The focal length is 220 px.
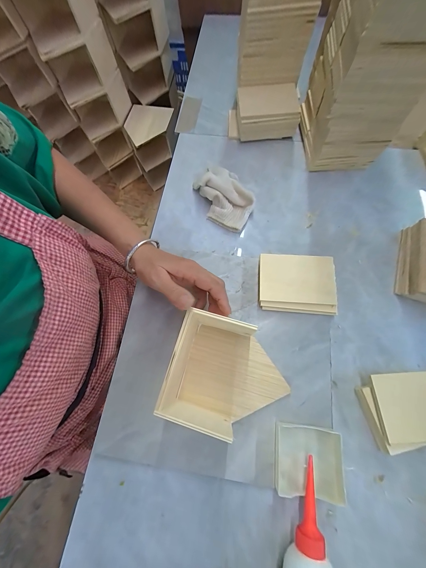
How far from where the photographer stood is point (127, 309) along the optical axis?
1.170 feet

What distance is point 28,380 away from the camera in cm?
18.3

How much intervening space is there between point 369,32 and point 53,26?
2.000 ft

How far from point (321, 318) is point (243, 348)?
124mm

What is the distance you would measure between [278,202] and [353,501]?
0.44m

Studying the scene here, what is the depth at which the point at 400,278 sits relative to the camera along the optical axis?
33.9 cm

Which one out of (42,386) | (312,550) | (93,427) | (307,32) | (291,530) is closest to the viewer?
(42,386)

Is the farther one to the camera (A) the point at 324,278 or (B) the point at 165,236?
(B) the point at 165,236

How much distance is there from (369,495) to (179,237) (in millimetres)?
436

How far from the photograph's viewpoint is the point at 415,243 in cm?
33.9

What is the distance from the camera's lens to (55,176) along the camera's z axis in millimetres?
278

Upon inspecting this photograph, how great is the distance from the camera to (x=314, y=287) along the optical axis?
12.46 inches

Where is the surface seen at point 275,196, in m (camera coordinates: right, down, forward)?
(0.118, -0.165, 0.414)

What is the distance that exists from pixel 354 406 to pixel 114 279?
404 millimetres

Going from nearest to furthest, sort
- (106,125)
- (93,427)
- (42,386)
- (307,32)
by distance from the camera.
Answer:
1. (42,386)
2. (93,427)
3. (307,32)
4. (106,125)

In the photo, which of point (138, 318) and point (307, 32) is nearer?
point (138, 318)

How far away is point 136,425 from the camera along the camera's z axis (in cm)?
28.8

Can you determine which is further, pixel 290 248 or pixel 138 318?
pixel 290 248

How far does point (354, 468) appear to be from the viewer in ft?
0.90

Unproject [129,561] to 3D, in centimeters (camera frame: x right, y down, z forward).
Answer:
(-9.8, 32.5, 25.7)

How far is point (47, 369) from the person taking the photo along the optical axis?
19.8 centimetres

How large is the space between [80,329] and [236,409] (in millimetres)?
214

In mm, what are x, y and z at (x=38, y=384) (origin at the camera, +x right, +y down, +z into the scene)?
(-152, 88, 192)
